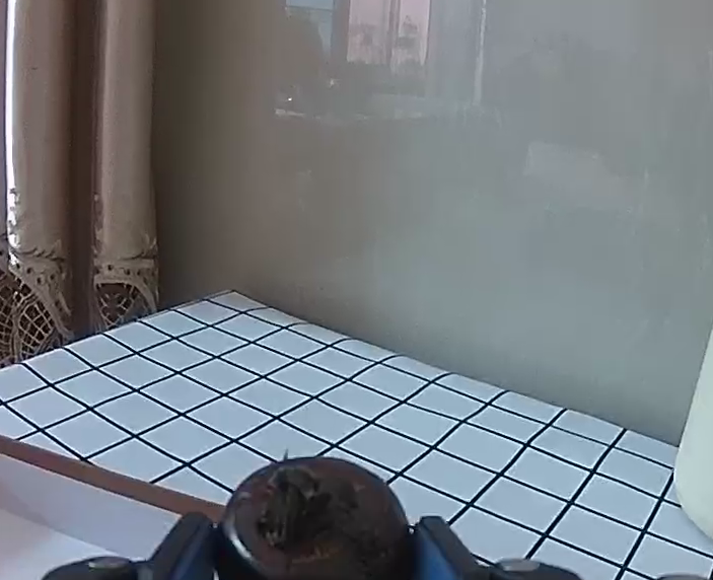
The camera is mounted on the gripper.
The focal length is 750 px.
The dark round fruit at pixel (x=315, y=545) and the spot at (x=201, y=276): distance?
Straight line: 65.7 centimetres.
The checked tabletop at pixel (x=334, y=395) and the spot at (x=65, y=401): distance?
Straight line: 18.7 centimetres.
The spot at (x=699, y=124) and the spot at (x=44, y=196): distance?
Straight line: 56.2 centimetres.
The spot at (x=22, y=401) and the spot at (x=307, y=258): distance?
Straight line: 29.1 centimetres.
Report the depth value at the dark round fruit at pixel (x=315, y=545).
Around 12.3 centimetres.
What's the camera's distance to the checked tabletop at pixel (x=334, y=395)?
Somewhere near 52.8 centimetres.
